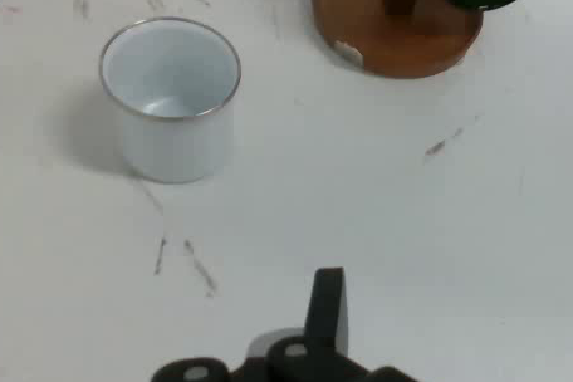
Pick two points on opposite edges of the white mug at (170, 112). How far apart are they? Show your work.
True span: about 11.0 cm
Edge pixels: (170, 18), (170, 182)
Span in the image = 182 - 18 = 164 px
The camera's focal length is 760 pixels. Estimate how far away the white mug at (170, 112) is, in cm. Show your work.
Distance = focal length * true span / span in the image = 760 * 11.0 / 164 = 51.0 cm
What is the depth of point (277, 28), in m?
0.637
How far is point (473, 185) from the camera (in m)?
0.587
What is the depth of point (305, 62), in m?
0.623
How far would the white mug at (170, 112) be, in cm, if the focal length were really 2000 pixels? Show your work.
Distance = focal length * true span / span in the image = 2000 * 11.0 / 164 = 134.1 cm
